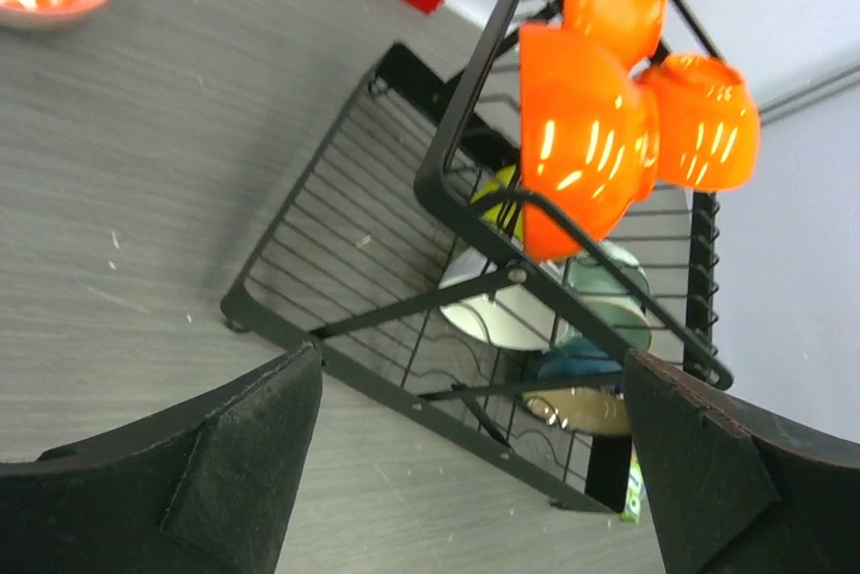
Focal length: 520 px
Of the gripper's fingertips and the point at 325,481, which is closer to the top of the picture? The gripper's fingertips
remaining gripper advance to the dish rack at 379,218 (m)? Approx. 0.274 metres
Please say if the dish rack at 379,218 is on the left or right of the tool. Left
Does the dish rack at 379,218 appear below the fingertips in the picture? No
